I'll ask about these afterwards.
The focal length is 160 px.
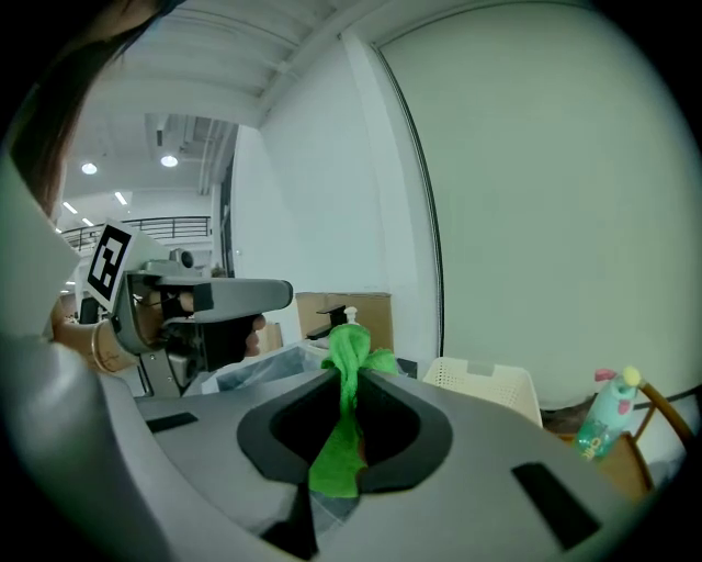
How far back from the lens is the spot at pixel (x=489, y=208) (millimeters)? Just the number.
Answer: 444
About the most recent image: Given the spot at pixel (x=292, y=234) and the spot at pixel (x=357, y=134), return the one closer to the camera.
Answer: spot at pixel (x=357, y=134)
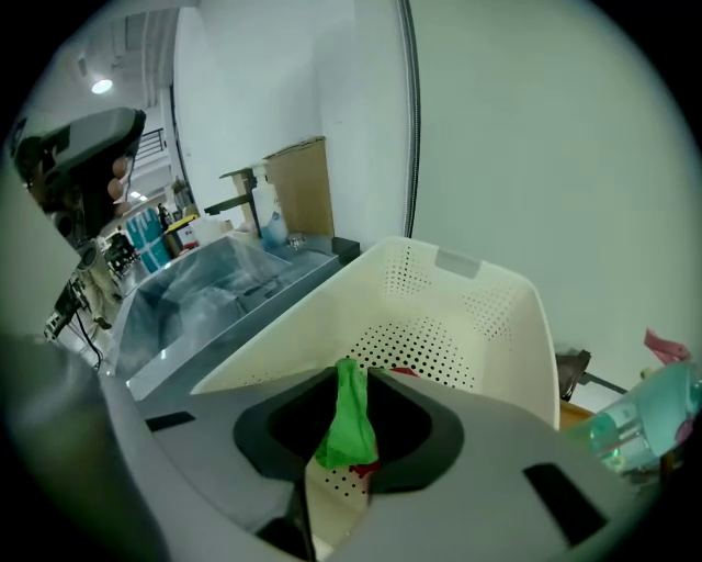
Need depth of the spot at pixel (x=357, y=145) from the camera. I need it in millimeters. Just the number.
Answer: 237
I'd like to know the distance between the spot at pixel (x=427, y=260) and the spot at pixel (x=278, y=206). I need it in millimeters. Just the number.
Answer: 303
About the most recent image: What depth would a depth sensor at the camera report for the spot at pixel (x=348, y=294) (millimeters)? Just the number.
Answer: 229
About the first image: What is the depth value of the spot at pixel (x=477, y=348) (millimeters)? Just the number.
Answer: 519
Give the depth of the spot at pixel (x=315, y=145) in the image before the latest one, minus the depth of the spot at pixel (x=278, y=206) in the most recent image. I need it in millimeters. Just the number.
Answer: 416
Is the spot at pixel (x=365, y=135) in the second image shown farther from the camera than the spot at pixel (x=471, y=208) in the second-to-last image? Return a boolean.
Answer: false
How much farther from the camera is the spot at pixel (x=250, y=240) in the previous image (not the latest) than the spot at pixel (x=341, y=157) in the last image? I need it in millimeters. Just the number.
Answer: 1202
